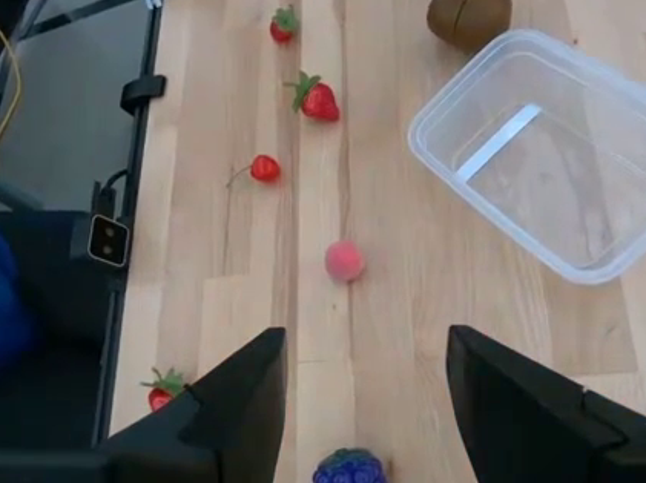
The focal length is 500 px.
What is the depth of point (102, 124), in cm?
185.9
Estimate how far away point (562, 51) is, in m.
0.341
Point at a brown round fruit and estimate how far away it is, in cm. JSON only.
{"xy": [467, 19], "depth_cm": 38.5}
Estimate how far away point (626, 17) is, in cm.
37.8
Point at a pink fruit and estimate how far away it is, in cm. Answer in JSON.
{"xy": [344, 258], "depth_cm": 38.5}
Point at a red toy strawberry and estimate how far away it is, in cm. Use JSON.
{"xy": [313, 100], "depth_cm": 43.5}
